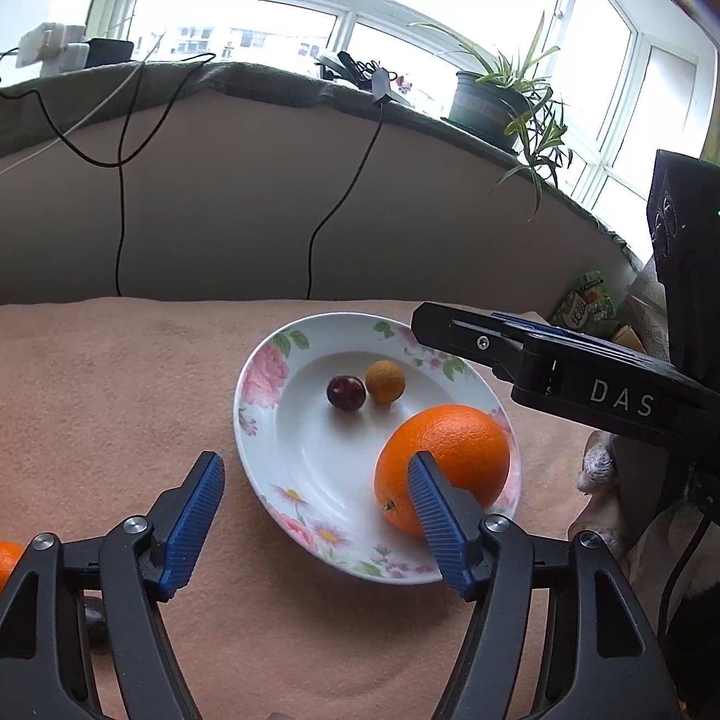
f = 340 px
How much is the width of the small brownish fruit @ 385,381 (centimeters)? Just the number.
2.6
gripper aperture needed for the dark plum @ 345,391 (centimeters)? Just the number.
2.4
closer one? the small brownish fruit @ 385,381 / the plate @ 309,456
plate
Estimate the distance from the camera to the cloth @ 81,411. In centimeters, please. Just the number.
16.5
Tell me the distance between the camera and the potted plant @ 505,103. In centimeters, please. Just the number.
32.0
